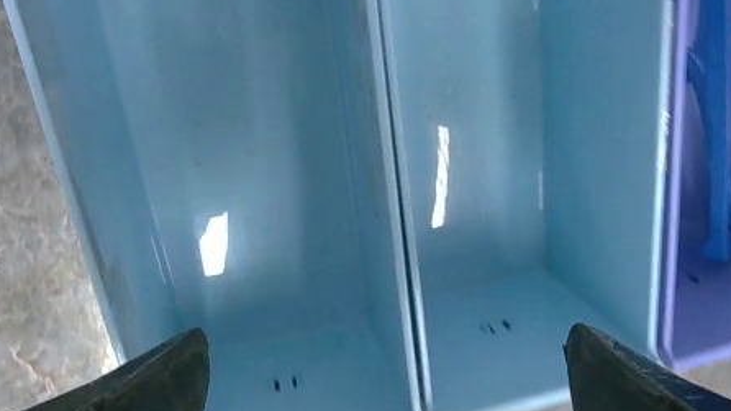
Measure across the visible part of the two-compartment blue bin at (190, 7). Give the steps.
True span ≈ 7.2 cm
Edge pixels: (64, 189), (386, 115)
Span in the image = √((386 - 64)² + (189 - 115)²) = 330 px
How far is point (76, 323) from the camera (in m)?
0.221
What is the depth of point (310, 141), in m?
0.219
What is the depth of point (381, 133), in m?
0.148
